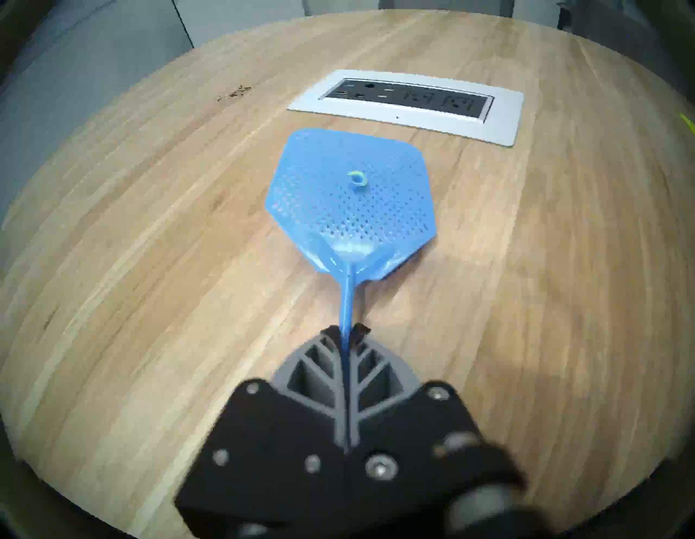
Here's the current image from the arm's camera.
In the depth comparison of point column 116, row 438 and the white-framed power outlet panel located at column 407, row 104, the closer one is point column 116, row 438.
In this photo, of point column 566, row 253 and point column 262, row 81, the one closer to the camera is point column 566, row 253.
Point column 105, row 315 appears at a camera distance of 17.5 cm.
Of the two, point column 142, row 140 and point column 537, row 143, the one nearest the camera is point column 537, row 143.
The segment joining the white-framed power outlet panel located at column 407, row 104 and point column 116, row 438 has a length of 36.6 cm.
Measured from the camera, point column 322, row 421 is 6.8 cm away.
